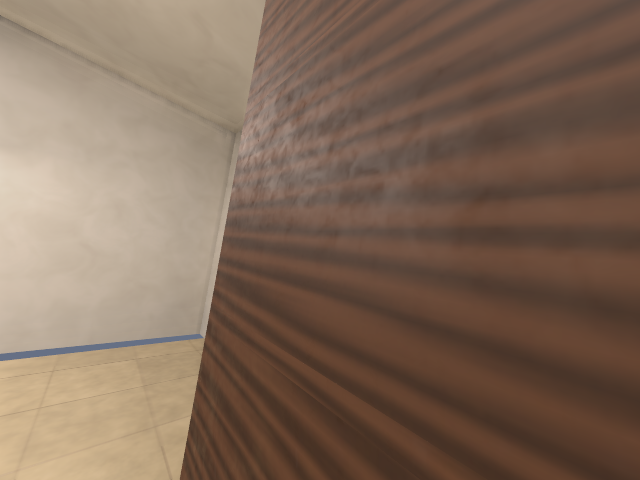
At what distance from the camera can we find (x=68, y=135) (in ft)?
8.245

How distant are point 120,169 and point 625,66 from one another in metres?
3.816

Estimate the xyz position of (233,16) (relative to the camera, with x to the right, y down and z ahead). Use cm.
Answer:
(-72.0, -186.2, 192.0)

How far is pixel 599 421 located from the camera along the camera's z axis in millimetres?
127

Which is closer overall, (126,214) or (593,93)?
(593,93)

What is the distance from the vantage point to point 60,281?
2.489 meters

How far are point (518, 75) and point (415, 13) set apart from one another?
161mm

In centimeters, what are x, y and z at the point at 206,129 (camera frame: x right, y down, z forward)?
(-171.2, -166.7, 347.7)

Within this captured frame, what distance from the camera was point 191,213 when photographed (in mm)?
3353

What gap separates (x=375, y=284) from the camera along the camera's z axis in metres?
0.242

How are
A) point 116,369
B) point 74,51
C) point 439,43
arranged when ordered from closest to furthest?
point 439,43
point 116,369
point 74,51

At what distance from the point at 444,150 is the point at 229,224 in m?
0.477

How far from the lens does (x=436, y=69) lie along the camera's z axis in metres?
0.234

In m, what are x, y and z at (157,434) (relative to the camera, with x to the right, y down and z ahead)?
(-1.082, 1.296, 1.535)

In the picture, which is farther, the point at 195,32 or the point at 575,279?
the point at 195,32

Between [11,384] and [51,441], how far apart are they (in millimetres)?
944

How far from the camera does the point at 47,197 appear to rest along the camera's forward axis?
95.17 inches

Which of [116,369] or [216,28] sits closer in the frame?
[216,28]

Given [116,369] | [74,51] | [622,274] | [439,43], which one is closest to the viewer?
[622,274]

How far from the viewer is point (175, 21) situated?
2030 millimetres

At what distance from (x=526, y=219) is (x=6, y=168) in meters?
3.865

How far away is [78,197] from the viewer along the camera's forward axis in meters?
2.572

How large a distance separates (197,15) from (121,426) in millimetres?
3203
